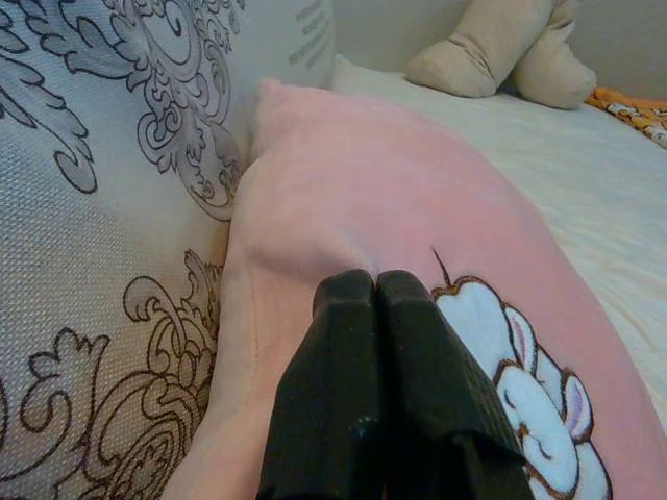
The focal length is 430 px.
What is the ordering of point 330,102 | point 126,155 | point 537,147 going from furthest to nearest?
point 537,147
point 330,102
point 126,155

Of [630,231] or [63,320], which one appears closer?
[63,320]

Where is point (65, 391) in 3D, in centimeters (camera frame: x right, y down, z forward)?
(-8.4, 4.4, 13.0)

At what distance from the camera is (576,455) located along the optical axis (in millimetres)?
118

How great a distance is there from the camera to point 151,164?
7.64 inches

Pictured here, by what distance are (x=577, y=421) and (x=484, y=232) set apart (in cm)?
7.5

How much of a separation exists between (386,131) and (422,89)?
902 mm

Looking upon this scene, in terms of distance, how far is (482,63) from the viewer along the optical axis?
1078mm

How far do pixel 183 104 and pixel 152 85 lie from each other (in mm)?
31

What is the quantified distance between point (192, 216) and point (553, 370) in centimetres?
17.7

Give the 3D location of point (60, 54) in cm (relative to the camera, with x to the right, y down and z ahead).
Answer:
(-10.1, -7.1, 15.4)

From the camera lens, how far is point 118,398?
0.146 meters

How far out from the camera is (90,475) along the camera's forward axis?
0.443 feet

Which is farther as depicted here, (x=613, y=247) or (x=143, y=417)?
(x=613, y=247)

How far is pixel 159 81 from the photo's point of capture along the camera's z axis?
0.687ft

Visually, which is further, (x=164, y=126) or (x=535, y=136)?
(x=535, y=136)

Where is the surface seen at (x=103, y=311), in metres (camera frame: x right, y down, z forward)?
(-0.082, 0.022, 0.148)

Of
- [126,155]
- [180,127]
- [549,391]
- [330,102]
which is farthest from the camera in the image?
[330,102]

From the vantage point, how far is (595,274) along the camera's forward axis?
0.506 meters

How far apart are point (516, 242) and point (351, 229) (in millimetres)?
85

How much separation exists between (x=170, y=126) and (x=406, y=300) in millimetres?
182

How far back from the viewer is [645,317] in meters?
0.451

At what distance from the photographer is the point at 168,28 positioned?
0.225 metres
